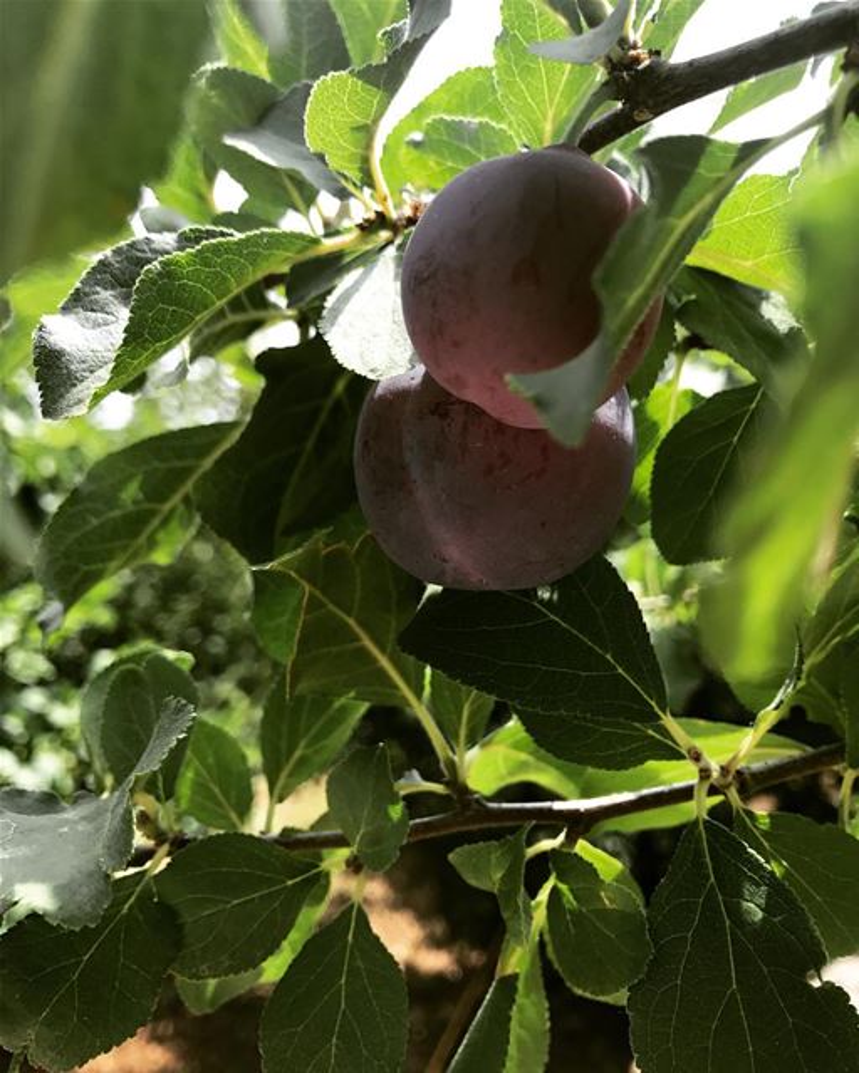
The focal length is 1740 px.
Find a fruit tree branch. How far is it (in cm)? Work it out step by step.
Location: (559, 813)
Endpoints: (131, 864), (841, 763)
Size in the image = sqrt((841 - 131)**2 + (864 - 763)**2) = 717 px
Real size ~ 14.6 cm
Distance = focal length * real size / size in the image = 1740 * 14.6 / 717 = 35.4 cm
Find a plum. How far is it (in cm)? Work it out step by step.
Location: (485, 485)
Endpoints: (358, 465), (619, 508)
Size in the image = sqrt((619 - 358)**2 + (508 - 465)**2) = 265 px
Real size ~ 4.6 cm
Distance = focal length * real size / size in the image = 1740 * 4.6 / 265 = 30.2 cm
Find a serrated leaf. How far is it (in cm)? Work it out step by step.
Location: (633, 275)
Endpoints: (549, 426), (717, 141)
Size in the image = sqrt((717 - 549)**2 + (426 - 141)**2) = 331 px
Real size ~ 4.2 cm
Distance = focal length * real size / size in the image = 1740 * 4.2 / 331 = 22.1 cm
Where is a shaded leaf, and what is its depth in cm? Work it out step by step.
Location: (546, 646)
Endpoints: (408, 626), (656, 666)
Size in the image = sqrt((656 - 408)**2 + (666 - 626)**2) = 251 px
Real size ~ 4.8 cm
Distance = focal length * real size / size in the image = 1740 * 4.8 / 251 = 33.3 cm
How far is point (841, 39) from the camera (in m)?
0.246
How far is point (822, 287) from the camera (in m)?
0.173
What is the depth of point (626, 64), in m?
0.283
